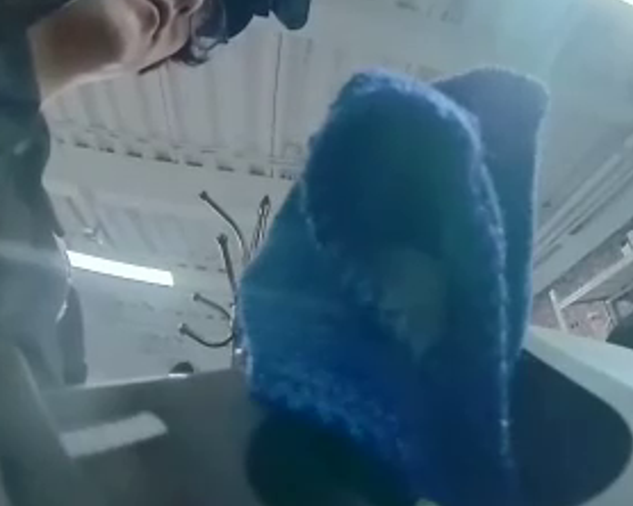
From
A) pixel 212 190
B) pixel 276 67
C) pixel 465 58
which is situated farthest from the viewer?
pixel 212 190

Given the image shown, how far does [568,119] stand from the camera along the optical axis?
190.8cm

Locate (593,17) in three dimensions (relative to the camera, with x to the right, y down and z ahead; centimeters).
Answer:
(142.7, -129.2, 116.1)

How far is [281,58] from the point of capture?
74.53 inches

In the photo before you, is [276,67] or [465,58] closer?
[465,58]

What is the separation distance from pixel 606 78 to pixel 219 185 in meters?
2.98

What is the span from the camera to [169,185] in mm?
2824

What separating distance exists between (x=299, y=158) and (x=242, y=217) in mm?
607

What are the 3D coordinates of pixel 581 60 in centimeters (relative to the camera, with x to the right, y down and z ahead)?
(154.2, -115.8, 143.1)

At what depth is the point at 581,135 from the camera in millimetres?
2028

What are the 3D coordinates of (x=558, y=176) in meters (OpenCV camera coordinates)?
(2.123, -0.616, 2.507)

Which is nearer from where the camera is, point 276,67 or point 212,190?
point 276,67

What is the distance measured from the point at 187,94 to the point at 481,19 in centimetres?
189.9

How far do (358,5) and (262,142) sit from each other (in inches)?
50.72

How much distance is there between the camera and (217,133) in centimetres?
251.3

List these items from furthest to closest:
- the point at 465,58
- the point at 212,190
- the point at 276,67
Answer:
1. the point at 212,190
2. the point at 276,67
3. the point at 465,58

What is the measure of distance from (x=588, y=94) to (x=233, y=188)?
103.25 inches

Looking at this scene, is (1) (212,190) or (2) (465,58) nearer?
(2) (465,58)

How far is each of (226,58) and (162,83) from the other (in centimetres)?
51.4

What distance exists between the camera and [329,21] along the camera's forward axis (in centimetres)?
141.3

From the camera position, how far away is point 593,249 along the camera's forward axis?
2.51 metres

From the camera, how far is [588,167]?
2.34m

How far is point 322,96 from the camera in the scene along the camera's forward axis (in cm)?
210.4
